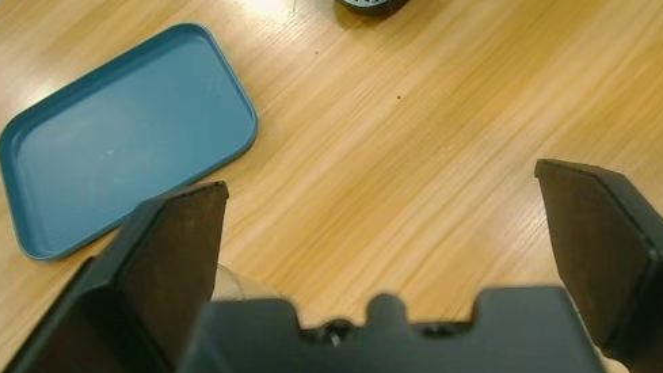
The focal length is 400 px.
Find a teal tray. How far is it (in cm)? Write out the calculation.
Location: (132, 137)
Edge pixels: (8, 204), (234, 74)
Size in the image = sqrt((234 - 8)**2 + (204 - 74)**2) = 261 px
True size ~ 24.5 cm
Distance from the camera = focal length * true size / size in the image = 400 * 24.5 / 261 = 37.5 cm
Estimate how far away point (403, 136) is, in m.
0.356
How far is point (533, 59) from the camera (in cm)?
36.4
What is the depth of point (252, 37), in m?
0.410
